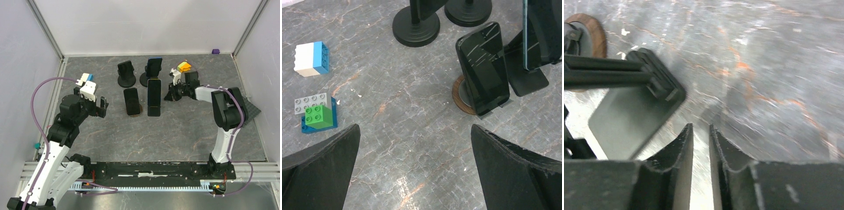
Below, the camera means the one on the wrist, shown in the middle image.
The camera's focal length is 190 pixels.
Of the grey studded plate at pixel (310,103) and the white-and-blue brick at pixel (310,58), the fingertips are closer to the grey studded plate.
Measured from the fingertips, the green brick at pixel (318,116) is 25.4 cm away.
